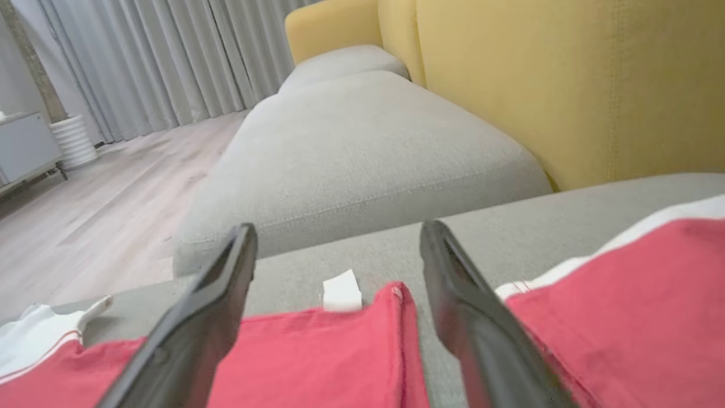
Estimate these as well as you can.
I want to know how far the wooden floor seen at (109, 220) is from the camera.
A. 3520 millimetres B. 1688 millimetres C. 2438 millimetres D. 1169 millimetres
B.
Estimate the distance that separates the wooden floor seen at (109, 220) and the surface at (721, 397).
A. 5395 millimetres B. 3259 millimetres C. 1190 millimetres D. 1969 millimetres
D.
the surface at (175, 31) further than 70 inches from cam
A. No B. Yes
B.
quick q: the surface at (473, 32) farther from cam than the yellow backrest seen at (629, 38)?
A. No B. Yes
B.
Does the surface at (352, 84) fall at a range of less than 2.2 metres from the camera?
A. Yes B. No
A.
